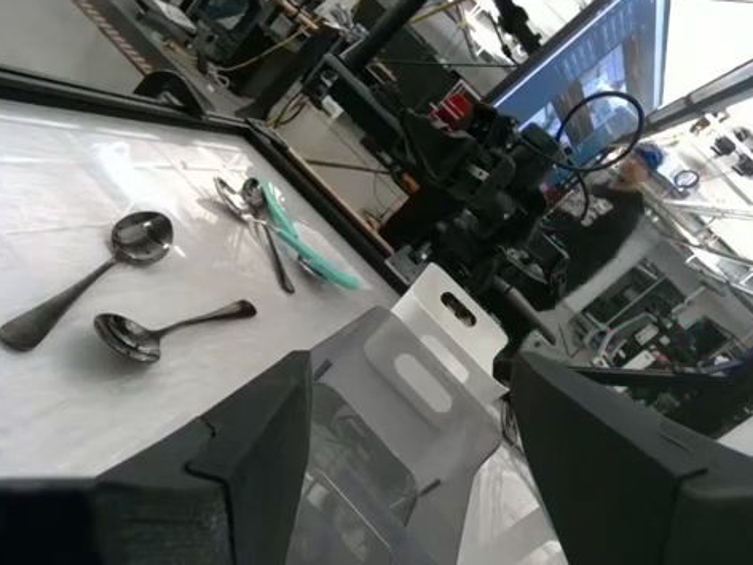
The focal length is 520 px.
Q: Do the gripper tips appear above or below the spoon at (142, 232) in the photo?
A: below
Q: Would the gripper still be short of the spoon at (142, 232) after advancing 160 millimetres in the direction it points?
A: yes
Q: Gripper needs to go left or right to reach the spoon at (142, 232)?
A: left
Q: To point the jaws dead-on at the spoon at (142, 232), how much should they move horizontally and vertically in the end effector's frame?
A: left: 172 millimetres, down: 37 millimetres
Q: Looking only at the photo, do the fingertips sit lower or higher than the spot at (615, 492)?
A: higher
